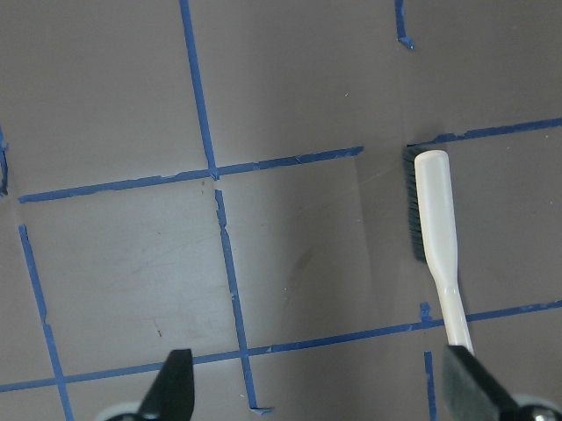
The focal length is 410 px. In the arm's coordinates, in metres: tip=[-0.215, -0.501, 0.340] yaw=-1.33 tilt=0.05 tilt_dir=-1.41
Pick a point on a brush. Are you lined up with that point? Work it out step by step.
Brush: pixel (428, 173)
Where the gripper would land: (281, 226)
Offset right in the picture: about 0.163 m
Offset up in the picture: about 0.063 m
Picture right, in the arm's axes = (cos(yaw), sin(yaw)) = (cos(-1.33), sin(-1.33)) = (0.238, -0.971)
Picture up, in the arm's axes = (-sin(yaw), cos(yaw)) = (0.971, 0.238)
Move = offset right * picture right + offset up * picture up = 0.163 * (0.238, -0.971) + 0.063 * (0.971, 0.238) = (0.100, -0.143) m
New position = tip + move = (-0.215, -0.501) + (0.100, -0.143) = (-0.115, -0.644) m
Length of the move = sqrt(0.100^2 + (-0.143)^2) = 0.174 m
Lined up (within 0.02 m)? 0.174 >= 0.02, so no
